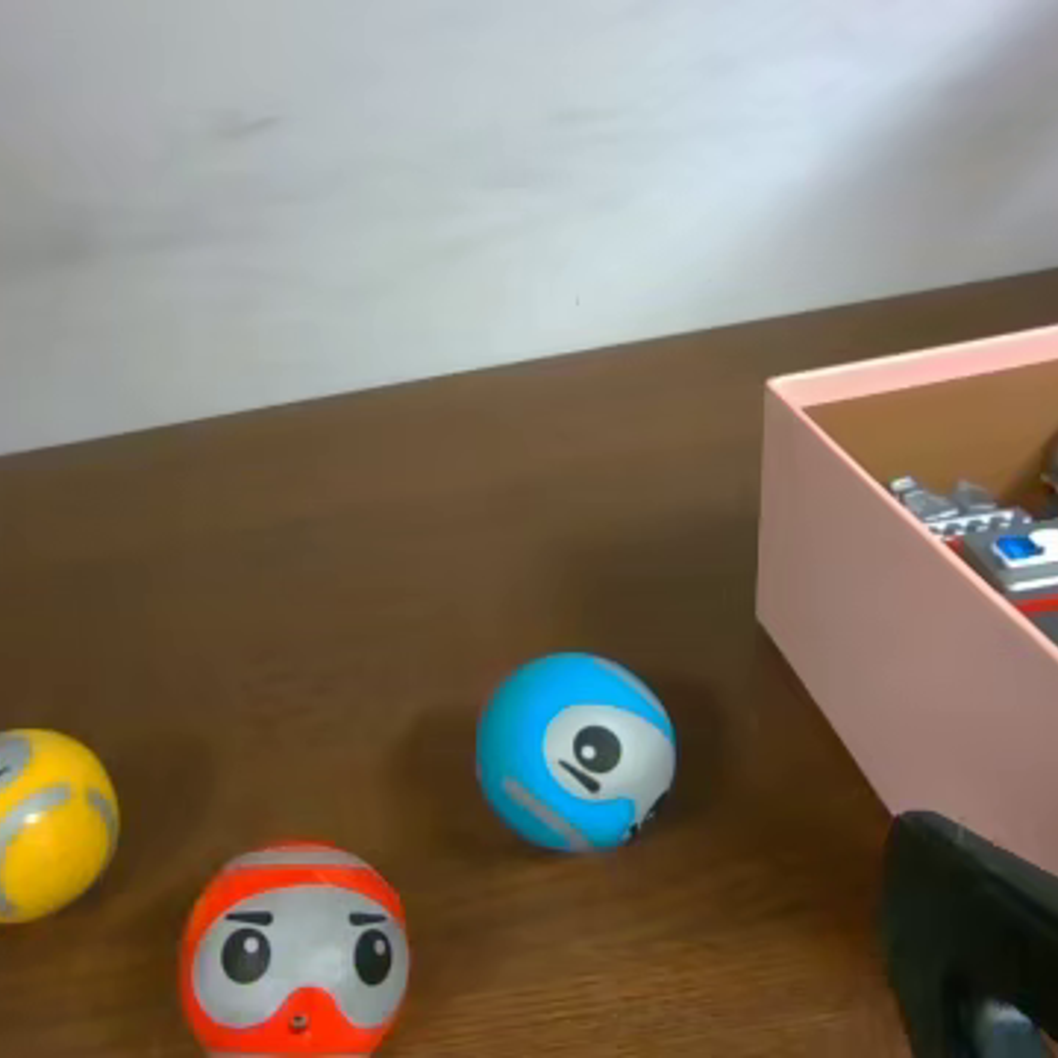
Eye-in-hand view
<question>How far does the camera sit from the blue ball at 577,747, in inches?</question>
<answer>Around 10.3 inches.</answer>
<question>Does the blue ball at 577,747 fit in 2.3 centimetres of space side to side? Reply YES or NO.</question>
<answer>NO.</answer>
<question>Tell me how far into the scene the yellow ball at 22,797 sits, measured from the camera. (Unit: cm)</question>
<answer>27.6 centimetres, roughly.</answer>
